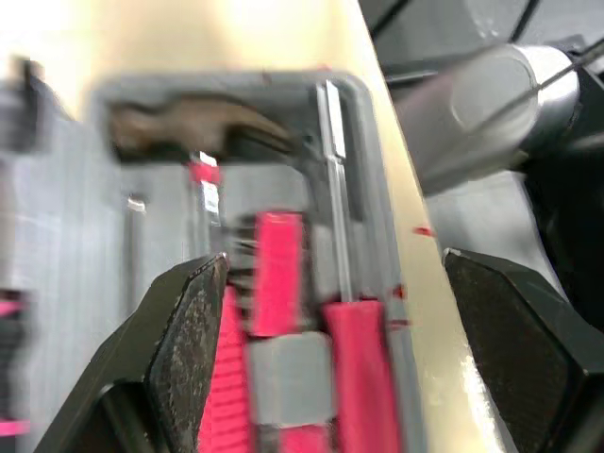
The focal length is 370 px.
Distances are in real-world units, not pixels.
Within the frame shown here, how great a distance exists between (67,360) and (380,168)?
0.444ft

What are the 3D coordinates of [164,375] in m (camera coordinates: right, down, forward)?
(-0.023, 0.025, 0.061)

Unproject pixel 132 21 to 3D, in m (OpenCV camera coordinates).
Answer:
(-0.083, -0.100, 0.176)

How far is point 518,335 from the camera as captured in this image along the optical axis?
0.070 meters

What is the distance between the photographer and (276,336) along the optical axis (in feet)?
0.434

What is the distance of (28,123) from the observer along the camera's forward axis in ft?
0.475

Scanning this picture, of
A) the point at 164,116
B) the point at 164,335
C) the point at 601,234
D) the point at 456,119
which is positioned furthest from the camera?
the point at 456,119

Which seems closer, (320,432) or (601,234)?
(320,432)

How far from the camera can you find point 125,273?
13.6 centimetres

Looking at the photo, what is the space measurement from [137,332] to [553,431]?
7.4cm

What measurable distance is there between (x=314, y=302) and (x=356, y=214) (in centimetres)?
3.9

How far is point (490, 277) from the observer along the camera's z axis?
8.1 cm

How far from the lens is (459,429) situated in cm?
14.8

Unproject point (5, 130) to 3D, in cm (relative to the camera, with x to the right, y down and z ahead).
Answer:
(-12.1, -3.9, 14.7)

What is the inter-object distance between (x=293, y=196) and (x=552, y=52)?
0.237 meters

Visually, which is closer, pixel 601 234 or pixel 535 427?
pixel 535 427

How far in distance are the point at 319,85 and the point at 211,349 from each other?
0.119 metres

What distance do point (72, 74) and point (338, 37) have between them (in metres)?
0.127

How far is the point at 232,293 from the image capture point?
0.449 ft

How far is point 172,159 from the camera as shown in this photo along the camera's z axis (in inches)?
5.85

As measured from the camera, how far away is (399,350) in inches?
5.33

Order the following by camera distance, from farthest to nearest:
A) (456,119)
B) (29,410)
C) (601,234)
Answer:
1. (456,119)
2. (601,234)
3. (29,410)

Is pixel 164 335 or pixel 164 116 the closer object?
pixel 164 335
